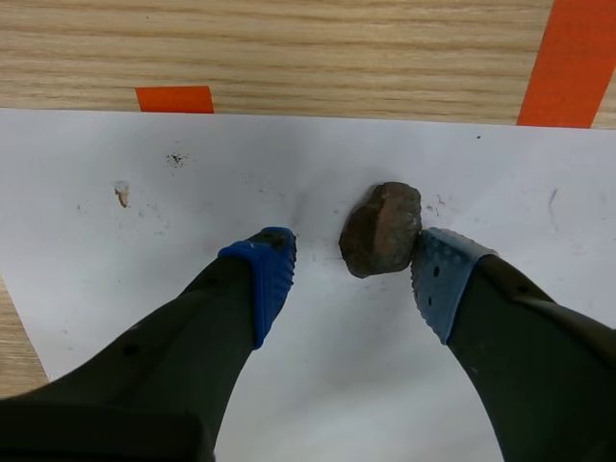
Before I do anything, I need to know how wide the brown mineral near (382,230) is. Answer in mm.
22 mm, roughly.
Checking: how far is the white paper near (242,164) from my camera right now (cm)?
About 10.9 cm from the camera.
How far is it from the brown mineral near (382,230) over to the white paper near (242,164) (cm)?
Straight line: 4.5 cm.
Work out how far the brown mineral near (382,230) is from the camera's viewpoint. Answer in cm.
Somewhere near 11.0 cm.
